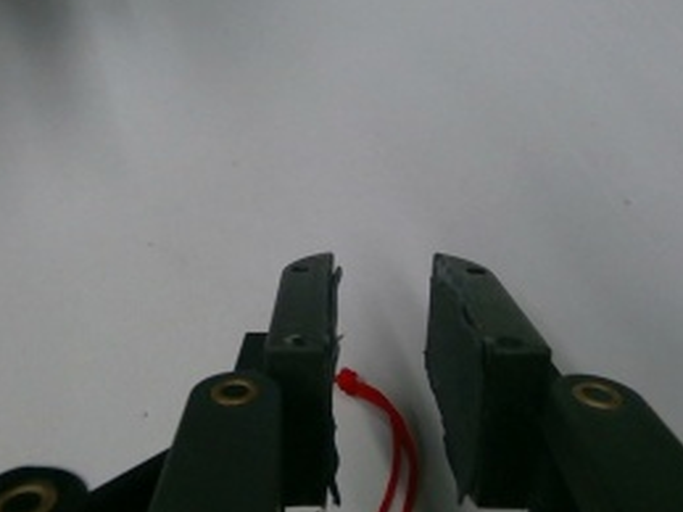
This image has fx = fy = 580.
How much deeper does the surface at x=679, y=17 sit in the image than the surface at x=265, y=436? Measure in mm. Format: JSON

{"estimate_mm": 110}

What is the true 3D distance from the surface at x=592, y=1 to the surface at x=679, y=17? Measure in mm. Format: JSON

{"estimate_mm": 25}

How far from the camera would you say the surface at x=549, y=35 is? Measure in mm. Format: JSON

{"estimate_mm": 174}

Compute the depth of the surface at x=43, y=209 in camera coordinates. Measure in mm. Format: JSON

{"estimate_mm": 169}

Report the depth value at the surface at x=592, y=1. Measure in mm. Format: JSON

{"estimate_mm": 179}

